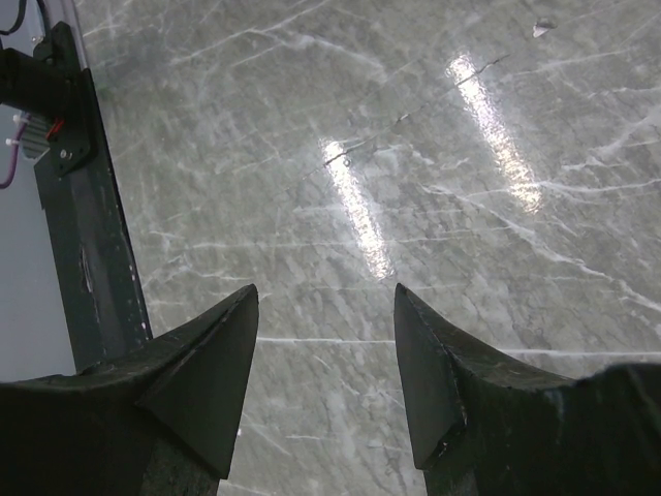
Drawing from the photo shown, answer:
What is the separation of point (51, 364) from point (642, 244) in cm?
58.5

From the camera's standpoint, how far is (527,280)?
259 mm

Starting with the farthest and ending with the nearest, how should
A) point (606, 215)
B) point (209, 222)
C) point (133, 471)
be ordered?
point (209, 222) → point (606, 215) → point (133, 471)

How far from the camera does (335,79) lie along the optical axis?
33.5 centimetres

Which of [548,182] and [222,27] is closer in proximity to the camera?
[548,182]

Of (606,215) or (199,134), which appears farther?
(199,134)

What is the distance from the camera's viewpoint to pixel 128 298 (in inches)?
16.58

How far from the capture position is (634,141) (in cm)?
23.9

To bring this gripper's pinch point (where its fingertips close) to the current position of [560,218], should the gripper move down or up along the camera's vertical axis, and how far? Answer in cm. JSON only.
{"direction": "up", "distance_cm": 3.6}

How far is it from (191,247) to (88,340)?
0.575 feet

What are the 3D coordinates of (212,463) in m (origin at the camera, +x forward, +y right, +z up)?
(0.096, -0.030, -0.052)

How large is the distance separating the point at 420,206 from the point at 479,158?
0.168 ft

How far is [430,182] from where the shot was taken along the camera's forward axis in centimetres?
29.2

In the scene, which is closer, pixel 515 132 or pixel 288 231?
pixel 515 132

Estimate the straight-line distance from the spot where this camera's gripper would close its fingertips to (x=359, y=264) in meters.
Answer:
0.163

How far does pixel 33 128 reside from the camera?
49.4 cm

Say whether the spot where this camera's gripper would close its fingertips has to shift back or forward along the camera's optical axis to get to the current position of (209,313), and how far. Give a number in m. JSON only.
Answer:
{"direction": "back", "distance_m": 0.035}

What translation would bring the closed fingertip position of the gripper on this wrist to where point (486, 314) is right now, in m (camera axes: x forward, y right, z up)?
(0.119, 0.104, -0.027)

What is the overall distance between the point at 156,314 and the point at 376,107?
288 millimetres

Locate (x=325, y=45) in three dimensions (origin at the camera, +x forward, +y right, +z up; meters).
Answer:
(0.342, -0.011, 0.169)

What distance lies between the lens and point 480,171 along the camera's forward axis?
27.7 cm

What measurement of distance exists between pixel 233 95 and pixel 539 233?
29.2 centimetres

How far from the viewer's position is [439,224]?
0.287 m

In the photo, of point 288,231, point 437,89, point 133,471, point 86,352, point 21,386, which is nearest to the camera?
point 21,386

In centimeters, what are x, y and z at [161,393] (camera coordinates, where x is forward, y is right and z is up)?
(6.9, -3.0, -2.5)

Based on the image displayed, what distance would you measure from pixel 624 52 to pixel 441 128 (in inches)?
4.56

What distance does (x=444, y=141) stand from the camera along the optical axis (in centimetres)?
29.0
